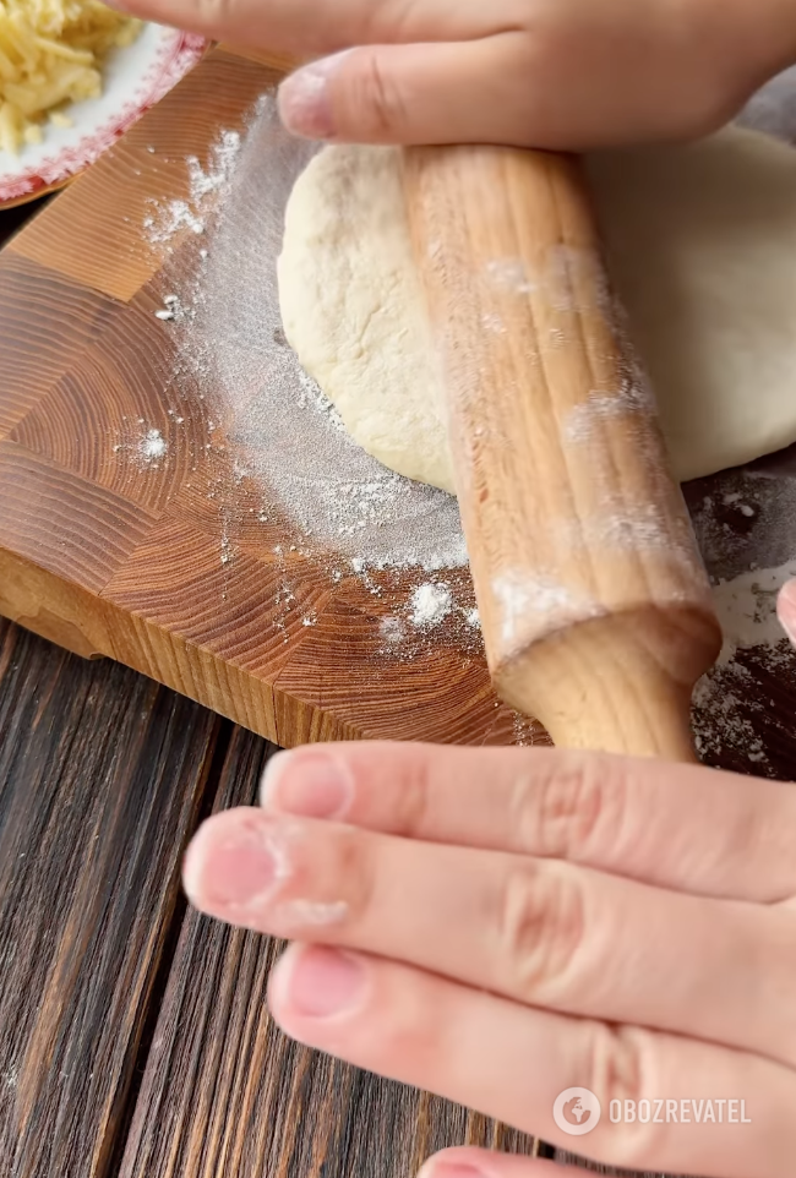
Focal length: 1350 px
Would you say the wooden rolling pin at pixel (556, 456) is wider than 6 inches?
no

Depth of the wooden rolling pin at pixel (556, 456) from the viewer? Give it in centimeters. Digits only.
40.3

